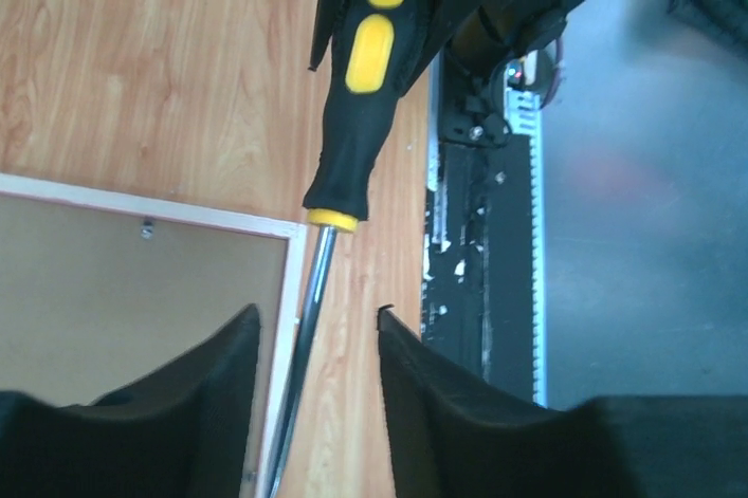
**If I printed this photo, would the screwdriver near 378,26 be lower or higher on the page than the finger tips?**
higher

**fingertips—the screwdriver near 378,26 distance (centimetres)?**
approximately 9.0cm

